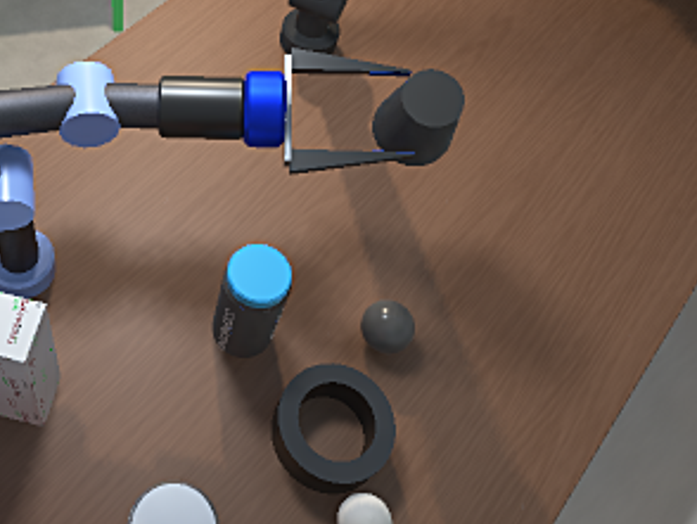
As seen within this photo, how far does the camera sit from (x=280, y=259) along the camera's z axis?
2.544 feet

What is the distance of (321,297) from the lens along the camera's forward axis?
931 mm

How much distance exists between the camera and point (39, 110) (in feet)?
2.191

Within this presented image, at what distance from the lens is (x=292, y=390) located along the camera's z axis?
2.705 feet

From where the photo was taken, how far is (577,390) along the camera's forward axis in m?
0.956

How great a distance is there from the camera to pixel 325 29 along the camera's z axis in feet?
3.466

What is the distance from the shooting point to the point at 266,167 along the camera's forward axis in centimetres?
99.3
